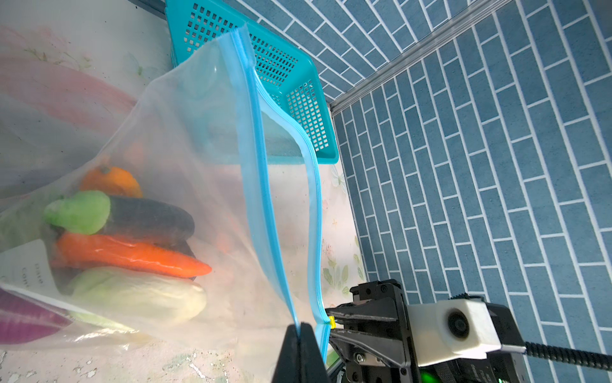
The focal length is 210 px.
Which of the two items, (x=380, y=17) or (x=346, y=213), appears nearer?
(x=380, y=17)

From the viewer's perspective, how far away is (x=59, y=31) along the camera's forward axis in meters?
0.29

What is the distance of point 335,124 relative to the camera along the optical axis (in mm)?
858

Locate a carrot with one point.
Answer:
(132,255)

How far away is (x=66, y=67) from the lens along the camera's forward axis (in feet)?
0.93

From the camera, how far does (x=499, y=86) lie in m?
0.53

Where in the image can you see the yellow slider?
(331, 320)

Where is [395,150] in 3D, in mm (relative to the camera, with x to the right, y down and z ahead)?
(326, -181, 711)

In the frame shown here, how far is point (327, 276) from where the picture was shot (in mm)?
579

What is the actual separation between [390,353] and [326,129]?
0.47 m

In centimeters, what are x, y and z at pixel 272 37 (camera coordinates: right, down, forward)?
(-5.3, -33.2, 44.4)

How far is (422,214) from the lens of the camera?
666 mm

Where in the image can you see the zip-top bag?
[185, 132]

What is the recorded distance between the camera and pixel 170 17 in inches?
11.40

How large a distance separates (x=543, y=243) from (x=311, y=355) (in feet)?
2.32

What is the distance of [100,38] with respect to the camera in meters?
0.32

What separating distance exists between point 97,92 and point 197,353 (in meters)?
0.38

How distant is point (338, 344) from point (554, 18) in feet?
2.56

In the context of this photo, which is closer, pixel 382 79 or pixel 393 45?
pixel 393 45

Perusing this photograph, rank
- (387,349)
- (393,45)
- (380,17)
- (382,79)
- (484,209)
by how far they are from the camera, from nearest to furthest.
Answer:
(387,349) → (380,17) → (484,209) → (393,45) → (382,79)
